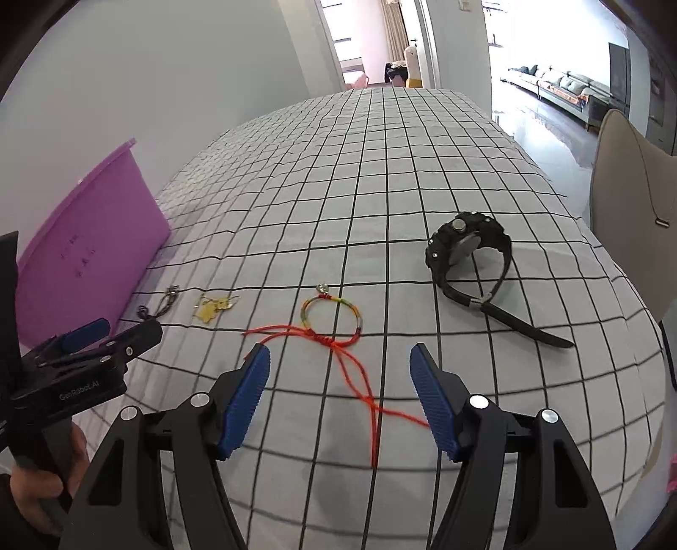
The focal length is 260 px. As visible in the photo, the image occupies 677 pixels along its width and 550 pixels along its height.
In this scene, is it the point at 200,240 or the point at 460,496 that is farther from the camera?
the point at 200,240

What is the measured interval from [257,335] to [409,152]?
340mm

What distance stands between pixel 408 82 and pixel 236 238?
3.99 meters

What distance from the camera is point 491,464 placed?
0.05m

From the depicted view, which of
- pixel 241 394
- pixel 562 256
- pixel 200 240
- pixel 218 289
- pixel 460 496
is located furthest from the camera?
pixel 200 240

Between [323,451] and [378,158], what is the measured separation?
37.7 cm

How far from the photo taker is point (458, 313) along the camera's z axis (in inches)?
7.13

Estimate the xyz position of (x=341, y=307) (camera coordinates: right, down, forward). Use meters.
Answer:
(0.002, 0.015, 0.209)

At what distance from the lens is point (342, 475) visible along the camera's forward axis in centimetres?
13.1

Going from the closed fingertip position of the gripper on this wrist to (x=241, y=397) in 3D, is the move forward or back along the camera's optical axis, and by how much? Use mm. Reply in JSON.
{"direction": "back", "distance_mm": 48}

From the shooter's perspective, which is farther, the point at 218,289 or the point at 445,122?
the point at 445,122

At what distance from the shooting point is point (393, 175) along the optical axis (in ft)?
1.04

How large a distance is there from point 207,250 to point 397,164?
11.35 inches

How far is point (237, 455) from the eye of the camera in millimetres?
149

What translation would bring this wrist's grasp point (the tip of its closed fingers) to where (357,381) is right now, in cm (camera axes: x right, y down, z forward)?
(1.1, 2.6, 4.0)

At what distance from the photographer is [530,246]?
0.655 feet

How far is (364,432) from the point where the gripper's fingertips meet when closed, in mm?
59

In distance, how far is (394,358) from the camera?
0.568ft

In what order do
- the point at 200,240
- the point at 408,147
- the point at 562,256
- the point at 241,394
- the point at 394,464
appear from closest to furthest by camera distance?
1. the point at 241,394
2. the point at 394,464
3. the point at 562,256
4. the point at 200,240
5. the point at 408,147

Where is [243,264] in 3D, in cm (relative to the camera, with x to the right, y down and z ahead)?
(-10.6, -2.7, 27.3)

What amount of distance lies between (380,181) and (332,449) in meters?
0.30

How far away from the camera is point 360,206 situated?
0.29 metres

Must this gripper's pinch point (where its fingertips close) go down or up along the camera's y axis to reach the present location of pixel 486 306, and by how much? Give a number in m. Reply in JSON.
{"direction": "up", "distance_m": 0.023}

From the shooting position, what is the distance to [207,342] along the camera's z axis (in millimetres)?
217

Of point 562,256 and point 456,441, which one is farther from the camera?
point 562,256

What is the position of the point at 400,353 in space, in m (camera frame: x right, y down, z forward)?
(0.043, 0.045, 0.174)

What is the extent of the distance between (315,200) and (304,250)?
3.64 inches
